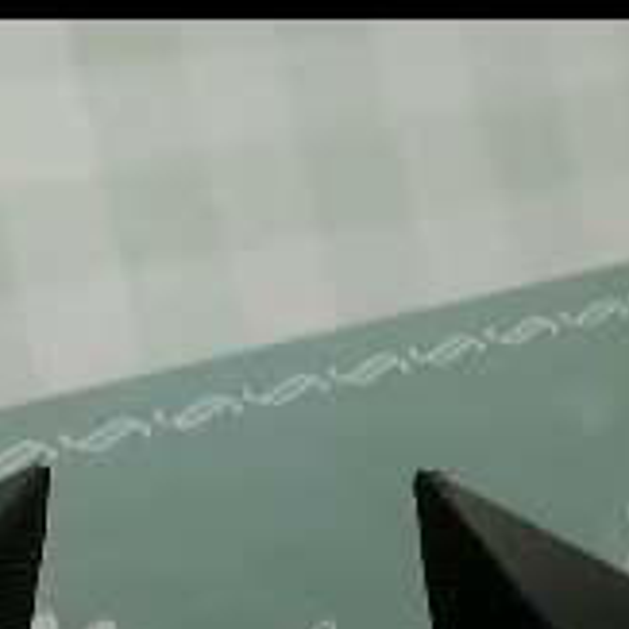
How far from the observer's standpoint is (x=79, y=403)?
1.074ft

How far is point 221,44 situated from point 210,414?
0.469ft

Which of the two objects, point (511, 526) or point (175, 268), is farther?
point (175, 268)

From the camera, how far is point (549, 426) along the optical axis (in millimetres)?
391

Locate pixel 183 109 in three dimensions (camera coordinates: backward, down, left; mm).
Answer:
(-352, -78, 50)

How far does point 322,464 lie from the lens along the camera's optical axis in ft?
1.169

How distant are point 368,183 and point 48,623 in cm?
20.6

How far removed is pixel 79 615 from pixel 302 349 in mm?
128

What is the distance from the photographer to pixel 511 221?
0.395 meters

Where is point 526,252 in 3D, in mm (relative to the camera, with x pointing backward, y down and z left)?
(-396, -26, -88)

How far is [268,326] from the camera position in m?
0.355

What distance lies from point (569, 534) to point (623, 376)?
0.072m

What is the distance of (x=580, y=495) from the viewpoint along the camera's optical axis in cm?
39.3

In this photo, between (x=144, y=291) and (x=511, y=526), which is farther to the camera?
(x=144, y=291)

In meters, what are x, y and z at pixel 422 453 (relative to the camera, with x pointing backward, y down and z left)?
(-0.371, 0.055, -0.043)

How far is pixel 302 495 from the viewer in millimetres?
352

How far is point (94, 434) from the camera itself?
1.076ft

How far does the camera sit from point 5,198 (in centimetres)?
32.6

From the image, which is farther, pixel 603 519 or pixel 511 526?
pixel 603 519

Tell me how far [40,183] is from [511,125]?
19.6cm

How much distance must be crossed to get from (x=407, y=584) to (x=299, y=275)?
128 mm
